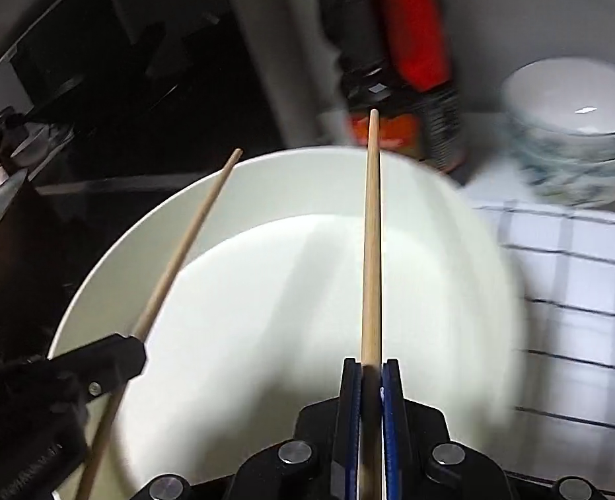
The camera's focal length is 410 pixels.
Q: Estimate depth: the white bowl @ [261, 293]. Tell me briefly.
A: The estimated depth of the white bowl @ [261, 293] from the camera is 28.8 cm.
Q: i need the depth for point [575, 228]
Tell me briefly.
A: The camera is separated from point [575, 228] by 24.6 cm.
Q: For this photo, is point [253, 199] or point [134, 376] closer to the camera? Tell me briefly.
A: Looking at point [253, 199] and point [134, 376], the camera sits closer to point [134, 376].
Q: Which is closer to the camera if you compare point [104, 223] and point [601, 463]? Tell me briefly.
A: Between point [104, 223] and point [601, 463], the one closer to the camera is point [601, 463].
Q: Along the viewing direction, how far away is point [538, 429]? Tell me briefly.
A: Seen from the camera, point [538, 429] lies at a depth of 18.2 cm.
Q: the depth at point [144, 442]? Tell me briefly.
A: The camera sees point [144, 442] at a depth of 23.2 cm.
